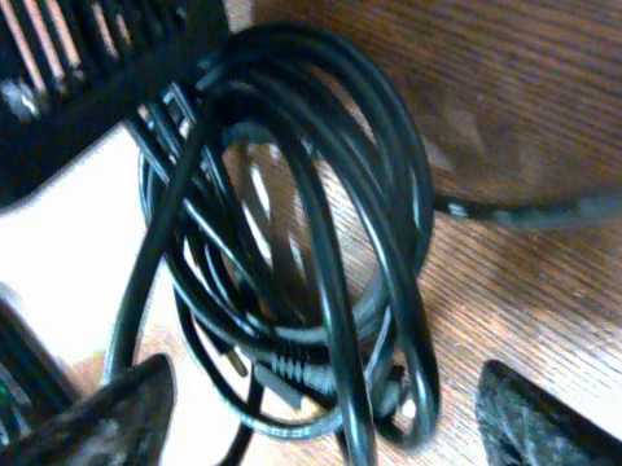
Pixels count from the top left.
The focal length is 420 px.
### In this picture, how far from the camera is the spot at (534, 342)?
roughly 10.7 cm

### The spot at (539, 21) and the spot at (109, 317): which of them is farther from the lens?
the spot at (109, 317)

### What is the depth value of the spot at (499, 242)?
roughly 10.6 cm

### Report the point-to-point distance between the spot at (539, 21) and the spot at (60, 211).
roughly 25.9 cm

### What distance is the spot at (274, 255) from the camera at?
roughly 15.4 cm

